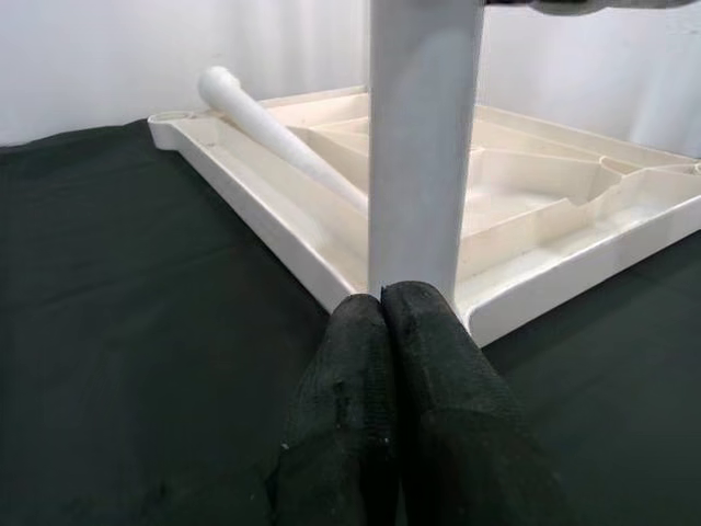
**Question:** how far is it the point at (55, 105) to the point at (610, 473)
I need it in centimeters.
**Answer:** 64.9 centimeters

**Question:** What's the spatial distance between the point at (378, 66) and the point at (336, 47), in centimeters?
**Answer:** 63.8 centimeters

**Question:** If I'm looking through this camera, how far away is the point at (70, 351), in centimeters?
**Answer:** 23.7 centimeters

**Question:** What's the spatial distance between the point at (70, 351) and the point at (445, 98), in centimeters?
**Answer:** 22.9 centimeters

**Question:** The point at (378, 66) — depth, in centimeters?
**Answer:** 13.2 centimeters

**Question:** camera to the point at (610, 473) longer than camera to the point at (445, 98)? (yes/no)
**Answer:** yes

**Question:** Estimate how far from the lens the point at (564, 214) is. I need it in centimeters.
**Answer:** 30.0 centimeters

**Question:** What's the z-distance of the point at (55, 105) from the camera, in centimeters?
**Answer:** 53.6 centimeters

